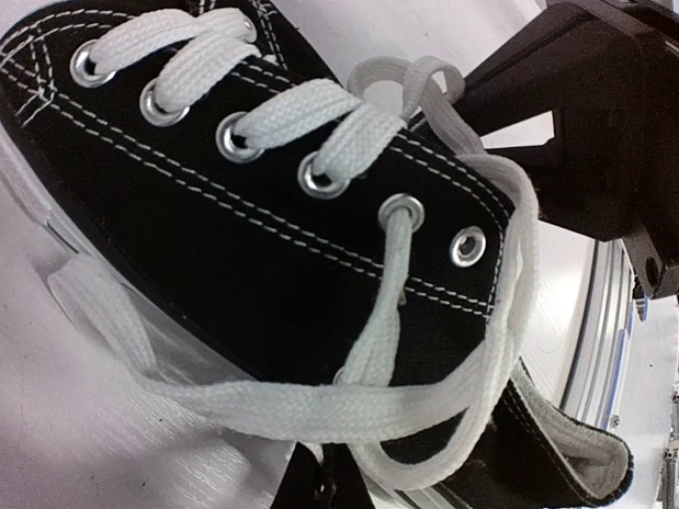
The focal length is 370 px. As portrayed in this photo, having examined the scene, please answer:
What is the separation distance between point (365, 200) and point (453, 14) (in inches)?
8.67

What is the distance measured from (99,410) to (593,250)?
34.5 cm

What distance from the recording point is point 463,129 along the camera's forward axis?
0.087 metres

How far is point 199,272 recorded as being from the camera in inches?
2.49

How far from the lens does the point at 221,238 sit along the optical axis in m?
0.064

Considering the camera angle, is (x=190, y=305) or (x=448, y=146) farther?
(x=448, y=146)

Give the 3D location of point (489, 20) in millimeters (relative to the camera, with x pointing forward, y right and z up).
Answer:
(248, 125, 190)

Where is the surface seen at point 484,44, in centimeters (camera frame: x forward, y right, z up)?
(22.6, 10.5, 15.0)

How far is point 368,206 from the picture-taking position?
7.0 cm

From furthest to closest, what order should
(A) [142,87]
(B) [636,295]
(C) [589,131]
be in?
(B) [636,295], (C) [589,131], (A) [142,87]

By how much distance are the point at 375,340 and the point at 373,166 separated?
0.031 m

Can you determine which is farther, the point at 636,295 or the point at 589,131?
the point at 636,295

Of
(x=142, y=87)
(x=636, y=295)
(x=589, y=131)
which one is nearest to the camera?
(x=142, y=87)

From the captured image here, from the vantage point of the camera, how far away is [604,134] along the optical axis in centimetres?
7.4

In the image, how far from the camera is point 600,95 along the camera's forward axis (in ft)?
0.204

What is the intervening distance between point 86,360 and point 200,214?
0.051 m

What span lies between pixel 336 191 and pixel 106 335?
0.060 meters

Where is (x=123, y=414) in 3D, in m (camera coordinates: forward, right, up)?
(0.076, -0.053, -0.040)

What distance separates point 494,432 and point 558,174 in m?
0.078

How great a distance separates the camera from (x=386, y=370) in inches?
2.50

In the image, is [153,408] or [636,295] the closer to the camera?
[153,408]

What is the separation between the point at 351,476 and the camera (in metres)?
0.069

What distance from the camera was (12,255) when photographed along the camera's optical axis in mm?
66
